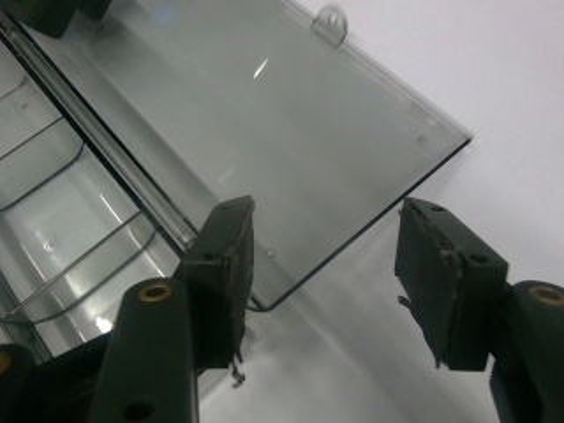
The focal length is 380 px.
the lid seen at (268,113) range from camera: 18.6 centimeters
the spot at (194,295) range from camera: 7.2 centimeters
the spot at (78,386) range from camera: 6.3 centimeters
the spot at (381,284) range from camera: 15.3 centimeters
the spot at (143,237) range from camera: 16.4 centimeters
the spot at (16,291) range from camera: 15.8 centimeters
